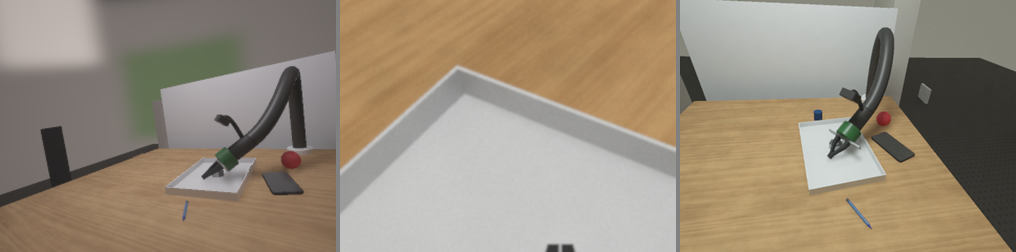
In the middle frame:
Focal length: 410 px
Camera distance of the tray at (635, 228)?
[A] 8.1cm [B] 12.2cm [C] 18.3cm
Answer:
C
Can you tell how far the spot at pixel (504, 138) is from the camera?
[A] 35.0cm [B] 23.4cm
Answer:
B
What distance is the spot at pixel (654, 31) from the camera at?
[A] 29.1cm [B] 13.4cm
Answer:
A
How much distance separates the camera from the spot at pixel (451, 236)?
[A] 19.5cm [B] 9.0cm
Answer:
A
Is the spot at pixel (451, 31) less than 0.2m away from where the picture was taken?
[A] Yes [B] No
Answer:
B
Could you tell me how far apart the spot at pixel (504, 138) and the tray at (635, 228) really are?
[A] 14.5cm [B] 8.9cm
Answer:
B
